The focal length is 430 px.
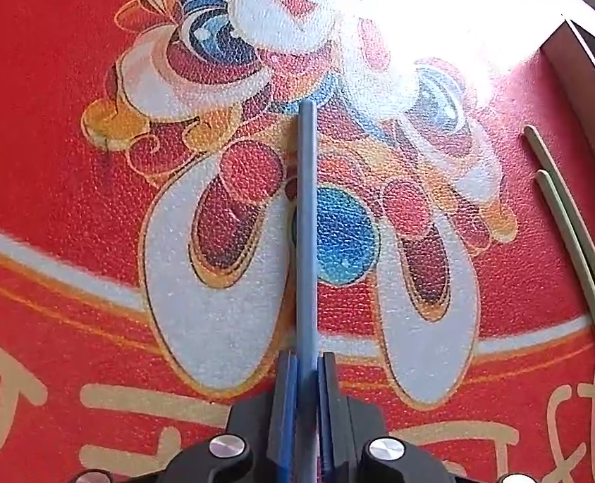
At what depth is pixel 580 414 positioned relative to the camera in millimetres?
163

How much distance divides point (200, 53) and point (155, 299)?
0.359 feet

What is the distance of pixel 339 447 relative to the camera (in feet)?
0.263

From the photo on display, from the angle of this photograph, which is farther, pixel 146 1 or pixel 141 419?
pixel 146 1

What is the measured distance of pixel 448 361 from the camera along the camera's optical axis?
0.495 feet

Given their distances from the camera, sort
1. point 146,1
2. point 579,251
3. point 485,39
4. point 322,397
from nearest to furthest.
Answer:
point 322,397
point 146,1
point 579,251
point 485,39

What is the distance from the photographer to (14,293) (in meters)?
0.110

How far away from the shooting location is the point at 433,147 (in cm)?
19.6

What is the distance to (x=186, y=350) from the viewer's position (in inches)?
4.82

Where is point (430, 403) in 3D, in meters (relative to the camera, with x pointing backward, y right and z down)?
(-0.142, 0.047, 0.057)

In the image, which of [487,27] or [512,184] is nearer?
[512,184]

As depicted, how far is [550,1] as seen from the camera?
407mm

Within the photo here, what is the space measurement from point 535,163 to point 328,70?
0.134 metres

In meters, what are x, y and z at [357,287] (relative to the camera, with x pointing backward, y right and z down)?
(-0.151, 0.021, 0.016)

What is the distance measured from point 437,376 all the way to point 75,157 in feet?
0.493

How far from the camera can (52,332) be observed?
11.0cm

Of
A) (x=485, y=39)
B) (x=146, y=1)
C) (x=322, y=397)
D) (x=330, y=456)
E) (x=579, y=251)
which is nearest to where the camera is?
(x=330, y=456)

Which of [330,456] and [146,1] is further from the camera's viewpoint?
[146,1]

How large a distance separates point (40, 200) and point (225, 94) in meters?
0.083

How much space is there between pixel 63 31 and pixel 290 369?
167 mm

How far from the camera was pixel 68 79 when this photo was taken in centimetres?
14.5

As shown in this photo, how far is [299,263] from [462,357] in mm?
73

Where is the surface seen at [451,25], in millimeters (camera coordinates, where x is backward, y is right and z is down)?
(-260, 106, -150)
